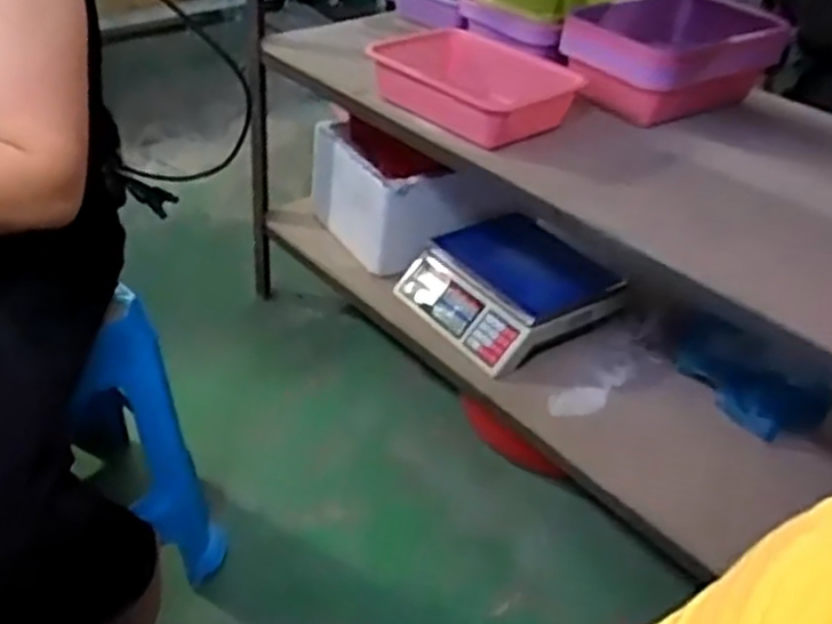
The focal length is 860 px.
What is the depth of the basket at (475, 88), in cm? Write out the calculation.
Endpoints: (368, 49), (562, 121)
True span ≈ 30.1 cm
Span in pixels = sqrt((562 - 368)^2 + (121 - 49)^2) = 207 px
Depth = focal length * true span / span in pixels = 860 * 30.1 / 207 = 125.1 cm
